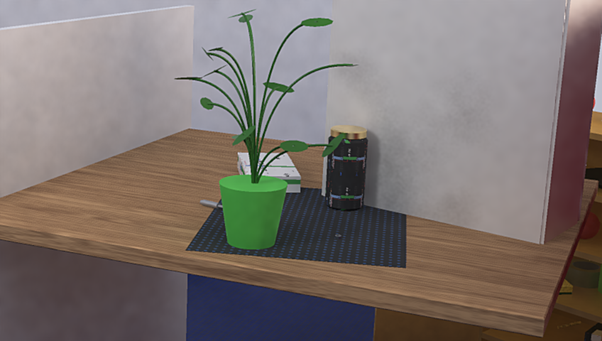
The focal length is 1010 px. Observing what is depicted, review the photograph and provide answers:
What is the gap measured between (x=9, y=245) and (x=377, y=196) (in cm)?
69.4

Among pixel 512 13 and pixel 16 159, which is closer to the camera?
pixel 512 13

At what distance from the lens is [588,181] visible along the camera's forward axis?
7.219 feet

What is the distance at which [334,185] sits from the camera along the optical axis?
1864 millimetres

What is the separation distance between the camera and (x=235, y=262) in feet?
5.134

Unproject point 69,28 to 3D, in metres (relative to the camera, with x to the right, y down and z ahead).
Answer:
(-0.455, -0.278, 1.987)

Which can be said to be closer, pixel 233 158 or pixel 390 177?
pixel 390 177

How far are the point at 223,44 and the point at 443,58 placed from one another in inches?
131.04

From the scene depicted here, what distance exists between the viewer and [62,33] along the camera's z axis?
1.969 metres

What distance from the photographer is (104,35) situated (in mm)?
2113

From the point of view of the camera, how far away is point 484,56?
1.734 m

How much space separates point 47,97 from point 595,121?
5.008 feet

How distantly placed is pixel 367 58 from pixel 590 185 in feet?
2.057

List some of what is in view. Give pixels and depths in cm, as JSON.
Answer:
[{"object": "plug", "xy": [211, 204], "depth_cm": 184.6}]

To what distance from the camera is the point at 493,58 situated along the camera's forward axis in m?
1.725

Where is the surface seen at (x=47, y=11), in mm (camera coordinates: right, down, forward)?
(-1068, -671, 4265)

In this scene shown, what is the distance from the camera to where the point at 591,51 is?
5.803ft
